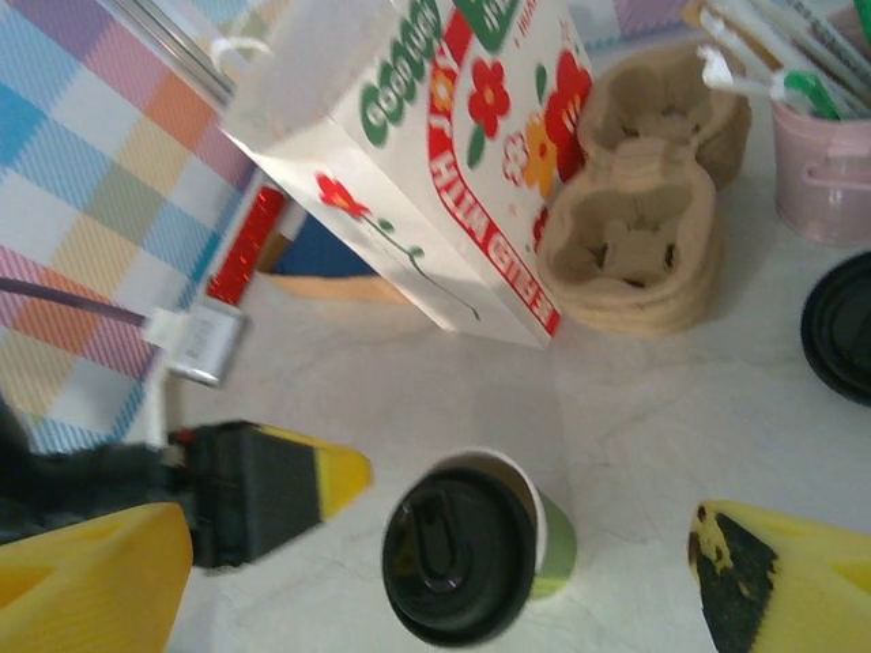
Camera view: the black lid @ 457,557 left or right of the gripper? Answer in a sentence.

Compared with the jaws, the black lid @ 457,557 is off to the right.

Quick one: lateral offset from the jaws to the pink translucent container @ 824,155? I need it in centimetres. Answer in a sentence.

With respect to the gripper tips, the lateral displacement of the pink translucent container @ 824,155 is 22.0 cm to the right.

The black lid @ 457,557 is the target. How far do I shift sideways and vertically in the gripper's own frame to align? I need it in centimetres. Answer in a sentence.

The in-plane displacement from the gripper axis to the black lid @ 457,557 amounts to 1.2 cm to the right and 14.7 cm down.

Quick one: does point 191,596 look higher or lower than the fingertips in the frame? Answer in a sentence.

Point 191,596 is lower in the frame.

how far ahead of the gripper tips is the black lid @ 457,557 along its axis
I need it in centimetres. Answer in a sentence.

Measured along the approach axis, the fingertips are short of the black lid @ 457,557 by 12.0 cm.

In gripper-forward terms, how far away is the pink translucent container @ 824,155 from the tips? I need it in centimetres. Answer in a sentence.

The remaining forward travel before the fingers are even with the pink translucent container @ 824,155 is 24.5 cm.

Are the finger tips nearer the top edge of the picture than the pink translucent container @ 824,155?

No.

